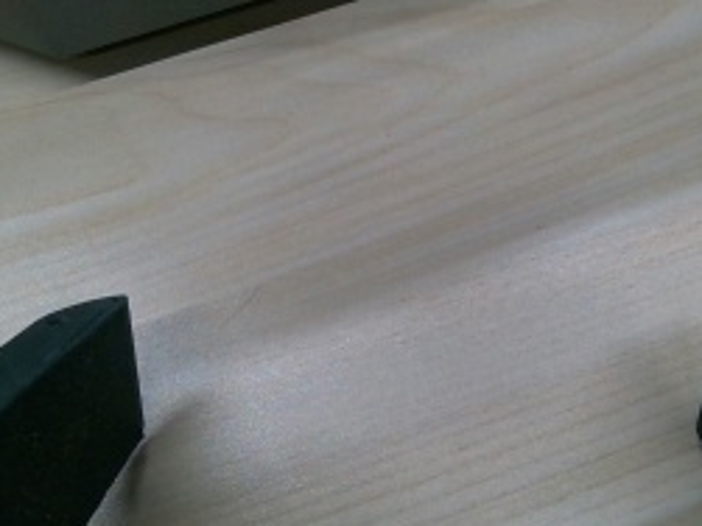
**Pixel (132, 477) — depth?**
13.1 centimetres

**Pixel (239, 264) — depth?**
16.2 centimetres

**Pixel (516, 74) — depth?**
19.6 centimetres

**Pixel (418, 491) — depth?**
12.7 centimetres

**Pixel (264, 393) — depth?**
14.1 centimetres

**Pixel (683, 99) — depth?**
18.6 centimetres

